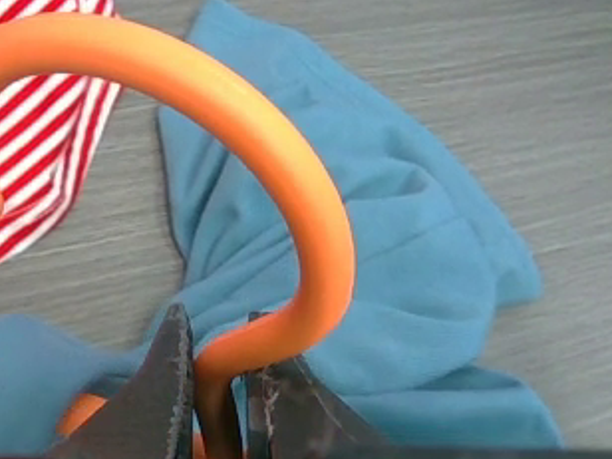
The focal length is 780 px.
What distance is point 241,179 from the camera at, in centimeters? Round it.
33cm
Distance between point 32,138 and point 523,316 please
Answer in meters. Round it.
0.24m
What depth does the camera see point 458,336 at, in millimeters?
326mm
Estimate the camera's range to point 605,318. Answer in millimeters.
394mm
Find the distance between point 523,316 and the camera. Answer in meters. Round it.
0.38m
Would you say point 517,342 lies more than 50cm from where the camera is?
Nope
